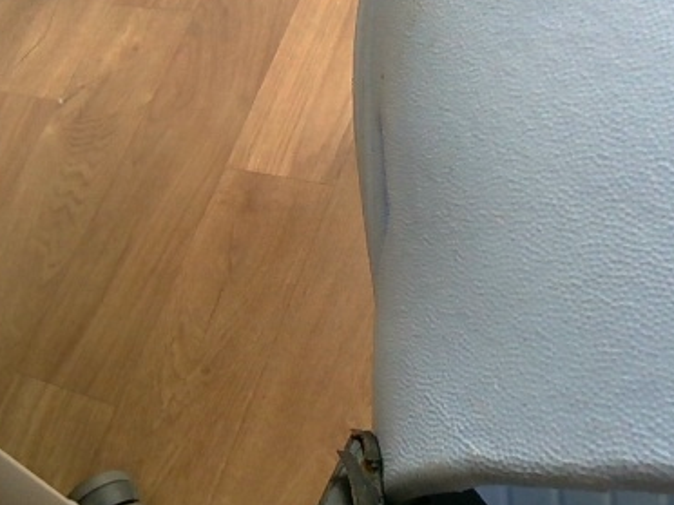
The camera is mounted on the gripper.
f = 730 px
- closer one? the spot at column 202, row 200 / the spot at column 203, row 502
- The spot at column 203, row 502.
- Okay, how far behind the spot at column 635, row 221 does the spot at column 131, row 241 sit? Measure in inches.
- ~23.3 inches.
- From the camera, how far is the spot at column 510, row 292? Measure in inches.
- ~3.1 inches.
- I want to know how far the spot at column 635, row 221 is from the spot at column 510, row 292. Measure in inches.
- ~0.6 inches.
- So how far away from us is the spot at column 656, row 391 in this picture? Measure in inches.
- ~2.6 inches.
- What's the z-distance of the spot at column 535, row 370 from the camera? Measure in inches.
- ~2.9 inches.
